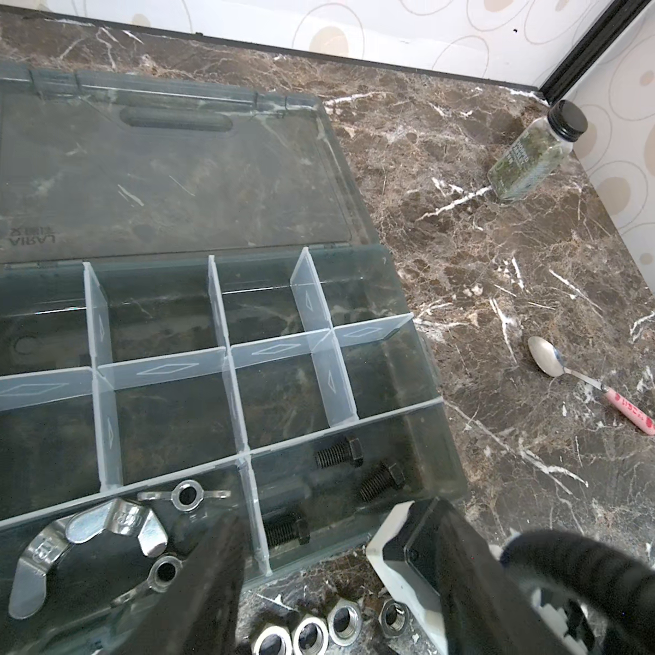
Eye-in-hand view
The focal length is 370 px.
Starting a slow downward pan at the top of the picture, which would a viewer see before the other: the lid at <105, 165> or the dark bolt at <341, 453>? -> the lid
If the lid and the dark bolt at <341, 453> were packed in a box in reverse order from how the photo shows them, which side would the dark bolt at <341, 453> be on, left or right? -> left
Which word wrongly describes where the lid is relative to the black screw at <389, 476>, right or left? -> right
